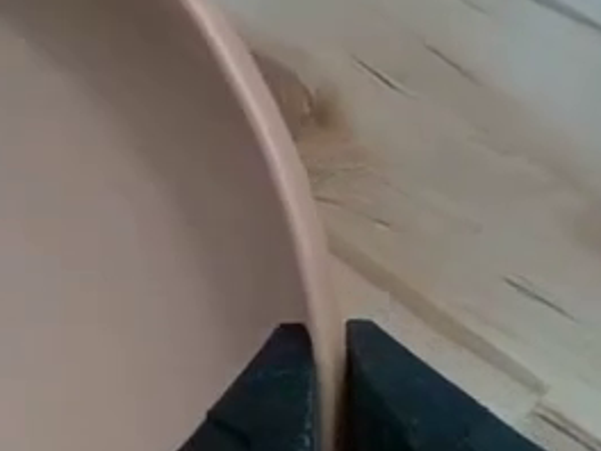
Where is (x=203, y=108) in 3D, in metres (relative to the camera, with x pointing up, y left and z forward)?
(0.019, 0.016, 0.116)

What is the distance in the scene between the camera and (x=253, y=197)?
4.52 inches

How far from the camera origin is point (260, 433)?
0.231 ft

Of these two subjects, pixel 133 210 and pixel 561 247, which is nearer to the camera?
pixel 133 210

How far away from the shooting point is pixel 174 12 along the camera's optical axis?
111mm

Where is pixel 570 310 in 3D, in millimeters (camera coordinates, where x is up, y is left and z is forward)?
(-21, -66, 184)

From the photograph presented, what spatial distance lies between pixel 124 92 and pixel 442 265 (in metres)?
0.10

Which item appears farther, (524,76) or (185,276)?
(524,76)

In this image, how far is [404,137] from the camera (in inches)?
7.64

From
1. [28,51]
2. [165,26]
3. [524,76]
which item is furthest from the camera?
[524,76]

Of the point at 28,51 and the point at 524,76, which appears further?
the point at 524,76

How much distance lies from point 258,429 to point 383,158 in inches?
5.28

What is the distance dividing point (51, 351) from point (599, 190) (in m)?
0.13

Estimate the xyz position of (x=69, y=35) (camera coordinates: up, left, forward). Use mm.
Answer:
(34, 42, 131)

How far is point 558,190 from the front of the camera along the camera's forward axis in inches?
7.13

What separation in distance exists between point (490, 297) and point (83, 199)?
0.351ft

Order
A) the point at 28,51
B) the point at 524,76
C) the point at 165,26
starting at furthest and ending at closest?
the point at 524,76, the point at 28,51, the point at 165,26

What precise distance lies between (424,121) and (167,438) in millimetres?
103

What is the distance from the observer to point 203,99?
116mm

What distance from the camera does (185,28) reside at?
110 mm

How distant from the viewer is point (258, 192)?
0.374 ft

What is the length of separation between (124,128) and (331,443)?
6.8cm

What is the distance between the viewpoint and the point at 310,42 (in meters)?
0.20
